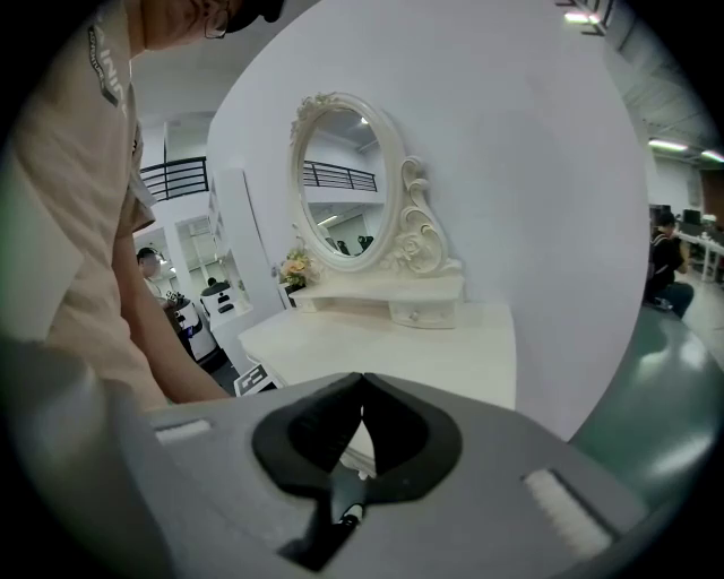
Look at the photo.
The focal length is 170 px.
**Question:** What distance is the small drawer at column 424, row 316 from the camera at?
A) 23 cm
B) 40 cm
**Answer:** B) 40 cm

**Question:** How far is pixel column 341, row 327 from where the picture was taken?
A) 55 cm
B) 101 cm
**Answer:** A) 55 cm

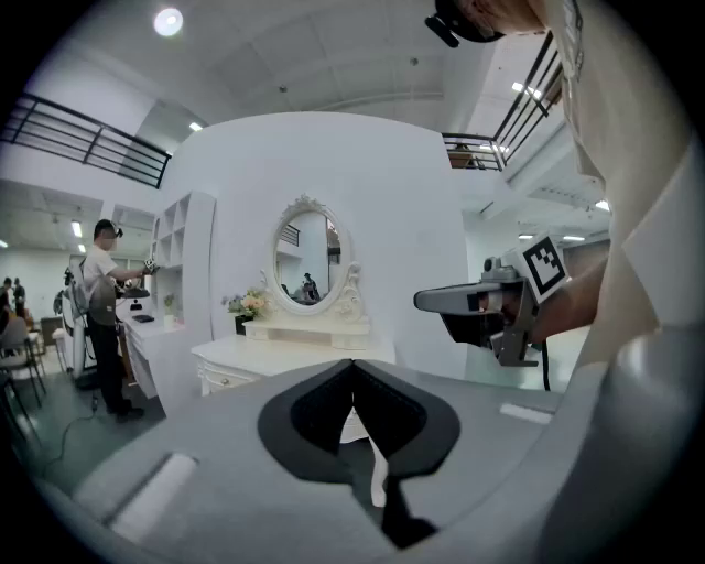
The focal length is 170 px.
**Question:** What distance is pixel column 466, row 296 from the camera at?
A) 16 cm
B) 11 cm
C) 23 cm
D) 33 cm
**Answer:** A) 16 cm

**Question:** How far is pixel column 333, row 257 from where the picture was taken?
A) 97 cm
B) 27 cm
C) 52 cm
**Answer:** A) 97 cm

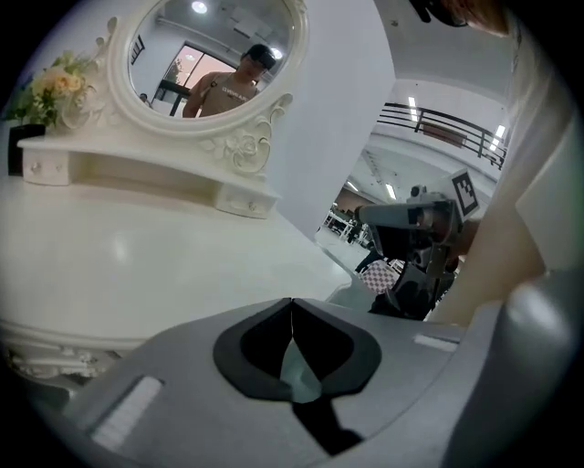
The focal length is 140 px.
**Question:** What distance is pixel column 257, row 265 from the camera at?
A) 48 cm
B) 96 cm
C) 24 cm
D) 190 cm
**Answer:** C) 24 cm

**Question:** How far is pixel column 378, row 137 from where the picture was taken?
A) 222 cm
B) 108 cm
**Answer:** A) 222 cm

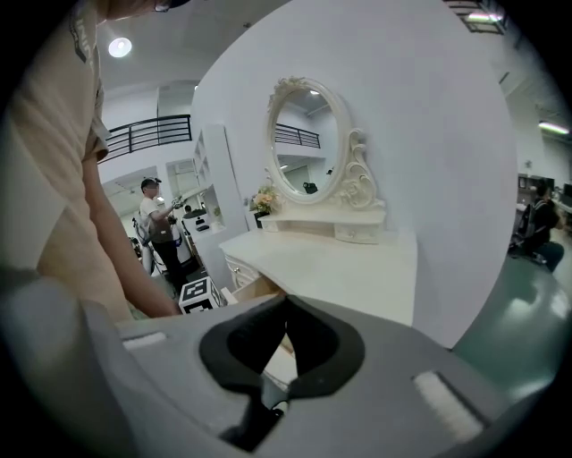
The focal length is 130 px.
**Question:** What distance is pixel column 314, row 207 from the camera at?
A) 73 cm
B) 16 cm
C) 7 cm
D) 34 cm
**Answer:** A) 73 cm

**Question:** How far is pixel column 313, row 148 from where the picture was taken?
A) 149 cm
B) 99 cm
C) 66 cm
**Answer:** C) 66 cm

